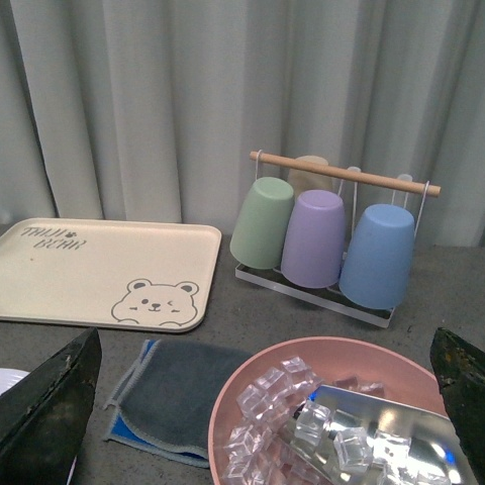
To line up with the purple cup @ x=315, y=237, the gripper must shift right.
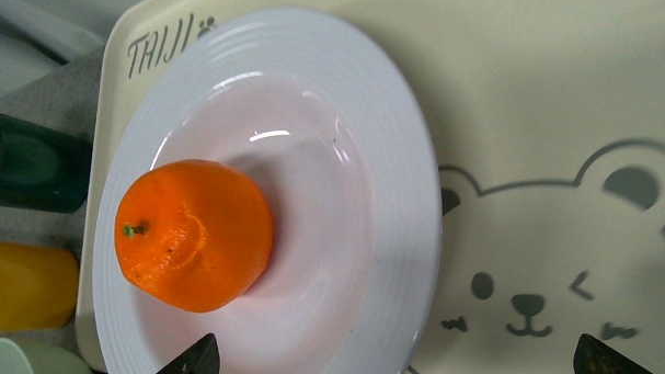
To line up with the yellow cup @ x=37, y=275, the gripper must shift left.
